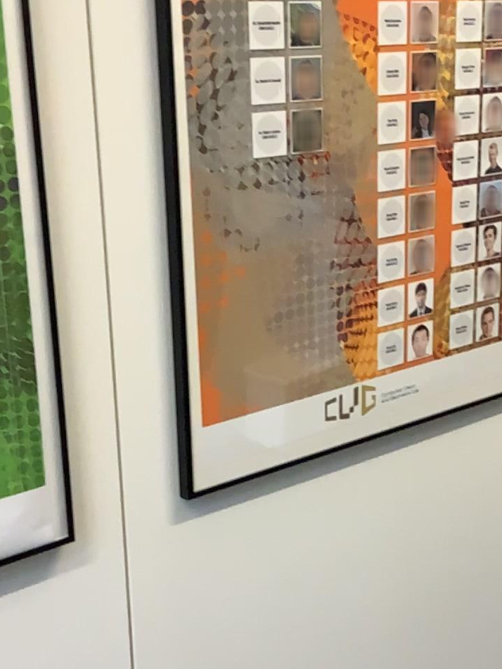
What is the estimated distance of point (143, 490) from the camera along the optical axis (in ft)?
6.30

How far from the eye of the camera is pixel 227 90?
186cm

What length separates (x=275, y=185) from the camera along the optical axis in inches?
76.8

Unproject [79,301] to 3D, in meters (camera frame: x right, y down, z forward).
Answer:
(-0.27, -0.05, 1.77)

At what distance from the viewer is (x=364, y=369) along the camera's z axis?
218 cm

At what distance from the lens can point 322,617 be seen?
2271mm

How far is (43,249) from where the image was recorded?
173 cm

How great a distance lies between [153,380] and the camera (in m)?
1.89

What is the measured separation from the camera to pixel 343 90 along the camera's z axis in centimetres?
201

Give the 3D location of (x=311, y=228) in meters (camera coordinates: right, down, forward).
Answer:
(0.11, -0.19, 2.02)

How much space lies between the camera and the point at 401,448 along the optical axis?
2307mm

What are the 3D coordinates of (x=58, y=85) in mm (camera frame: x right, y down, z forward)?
(-286, -371, 1688)
